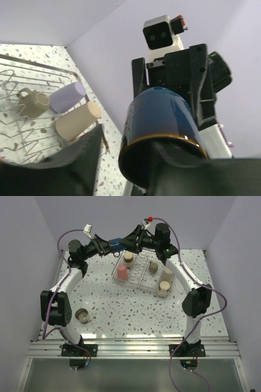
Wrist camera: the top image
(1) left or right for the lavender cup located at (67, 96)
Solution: Looks like left.
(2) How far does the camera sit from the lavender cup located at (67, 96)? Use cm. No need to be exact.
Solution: Roughly 50 centimeters.
